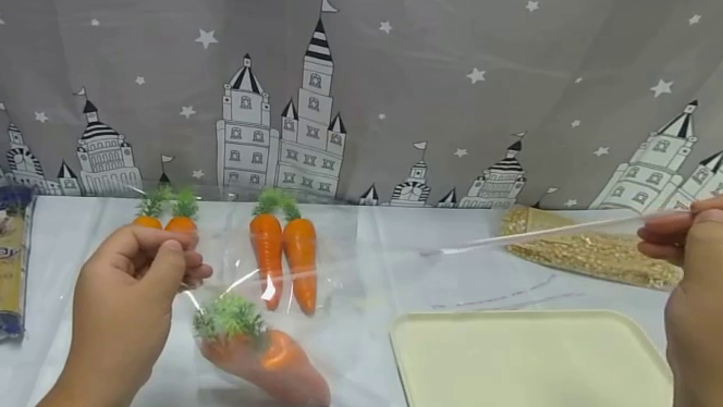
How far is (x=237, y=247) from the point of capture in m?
0.679

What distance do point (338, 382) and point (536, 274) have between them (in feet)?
1.077

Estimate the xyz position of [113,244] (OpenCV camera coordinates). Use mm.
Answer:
(-176, 33, 354)

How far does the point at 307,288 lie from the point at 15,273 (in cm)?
34.9

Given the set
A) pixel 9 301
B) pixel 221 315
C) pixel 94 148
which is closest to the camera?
pixel 221 315

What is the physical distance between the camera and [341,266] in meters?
0.690

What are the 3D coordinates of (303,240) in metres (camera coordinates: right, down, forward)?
(-0.078, 0.054, 0.698)

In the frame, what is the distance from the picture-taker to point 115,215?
0.701m

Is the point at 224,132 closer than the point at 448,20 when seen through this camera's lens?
No

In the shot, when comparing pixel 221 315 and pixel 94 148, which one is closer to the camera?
pixel 221 315

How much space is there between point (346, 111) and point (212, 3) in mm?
221

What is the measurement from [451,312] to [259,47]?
1.417 feet

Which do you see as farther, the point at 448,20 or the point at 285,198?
the point at 285,198

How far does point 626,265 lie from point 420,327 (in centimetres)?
29.1

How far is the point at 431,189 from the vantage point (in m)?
0.804

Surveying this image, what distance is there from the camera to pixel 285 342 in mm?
444

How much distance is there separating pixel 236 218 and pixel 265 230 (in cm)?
5.2

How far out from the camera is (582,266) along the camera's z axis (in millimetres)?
749

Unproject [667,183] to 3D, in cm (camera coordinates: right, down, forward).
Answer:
(42.6, -3.3, 83.2)

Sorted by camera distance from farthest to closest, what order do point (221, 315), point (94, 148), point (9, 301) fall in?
point (94, 148)
point (9, 301)
point (221, 315)

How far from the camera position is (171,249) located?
0.362 metres

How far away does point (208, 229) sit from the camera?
2.295 ft

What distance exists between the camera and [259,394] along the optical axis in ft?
1.754
